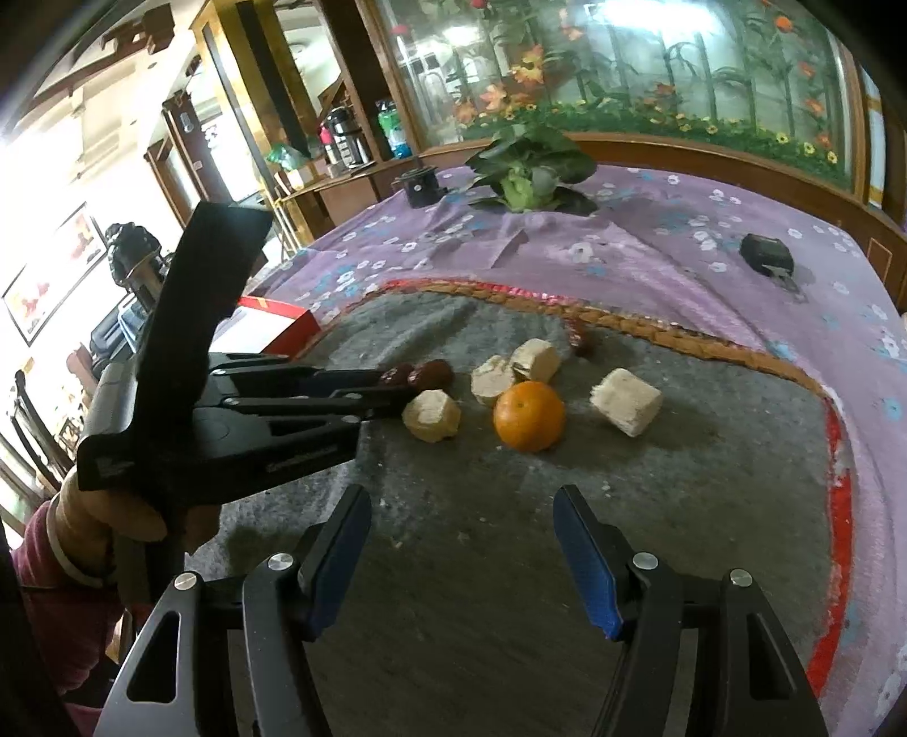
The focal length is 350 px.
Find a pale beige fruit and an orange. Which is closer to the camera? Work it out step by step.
Pale beige fruit: pixel (432, 415), depth ≈ 18.0 cm
Orange: pixel (530, 418), depth ≈ 15.4 cm
Depths: 15.4 < 18.0
Closer to the camera: orange
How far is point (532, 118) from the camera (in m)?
0.970
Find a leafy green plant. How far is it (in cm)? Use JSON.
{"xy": [527, 162], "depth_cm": 32.0}
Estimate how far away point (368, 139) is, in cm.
129.0
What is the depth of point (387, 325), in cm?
27.7
